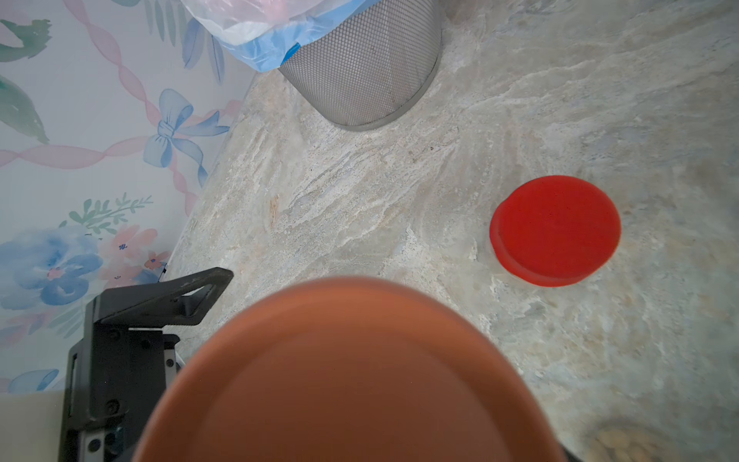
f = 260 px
### Okay, pixel (88,194) versus pixel (406,148): which one's closer to the camera?
a) pixel (406,148)
b) pixel (88,194)
a

### How far off is pixel (159,276) from whoever took this picture?
a) 298 mm
b) 613 mm
b

### whats closer to the camera pixel (129,399) or pixel (646,19)
a) pixel (646,19)
b) pixel (129,399)
b

### How far away from the viewer does pixel (584,101) sit?
a) 289 mm
b) 169 mm
a

### camera to pixel (495,140) distance pls
a) 195 mm
b) 320 mm
c) 526 mm
d) 119 mm
b

### What's the length of the vector from pixel (495,140) to pixel (646,19)?
a) 340 mm
b) 635 mm
c) 97 mm
d) 182 mm
d

